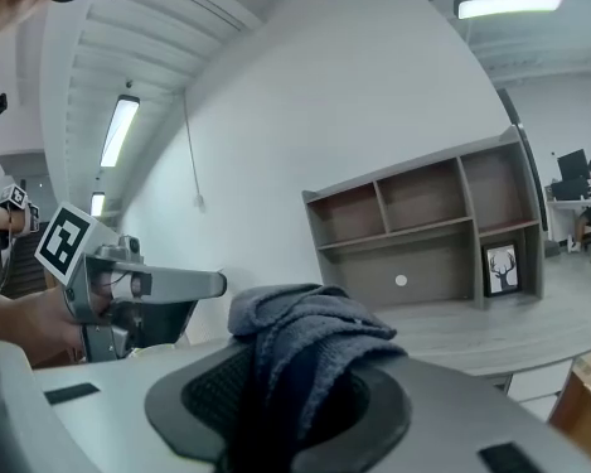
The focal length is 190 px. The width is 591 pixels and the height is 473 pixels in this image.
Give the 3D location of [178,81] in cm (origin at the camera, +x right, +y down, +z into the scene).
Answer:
(-117.9, -161.5, 144.9)

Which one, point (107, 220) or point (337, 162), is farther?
point (107, 220)

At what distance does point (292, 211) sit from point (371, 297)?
1.989ft

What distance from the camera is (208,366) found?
0.062 meters

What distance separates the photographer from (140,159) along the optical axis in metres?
2.405

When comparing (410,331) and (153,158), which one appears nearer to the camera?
(410,331)

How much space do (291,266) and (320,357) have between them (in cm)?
103.0

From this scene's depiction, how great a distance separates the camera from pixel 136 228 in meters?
2.749

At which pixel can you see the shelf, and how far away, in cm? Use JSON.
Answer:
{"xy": [425, 235], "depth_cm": 72.1}

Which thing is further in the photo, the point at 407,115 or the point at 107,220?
the point at 107,220

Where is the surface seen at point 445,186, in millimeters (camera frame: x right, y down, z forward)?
(607, -206, 657)

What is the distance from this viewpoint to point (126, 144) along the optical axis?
1.945 meters

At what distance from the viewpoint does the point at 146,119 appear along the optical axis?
173.4cm

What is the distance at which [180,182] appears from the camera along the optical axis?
67.12 inches

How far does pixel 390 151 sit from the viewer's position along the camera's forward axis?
762mm

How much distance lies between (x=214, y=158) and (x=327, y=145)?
93.6cm

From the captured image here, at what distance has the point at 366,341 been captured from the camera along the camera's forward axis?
7.7 centimetres

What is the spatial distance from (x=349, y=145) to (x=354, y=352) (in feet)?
3.113
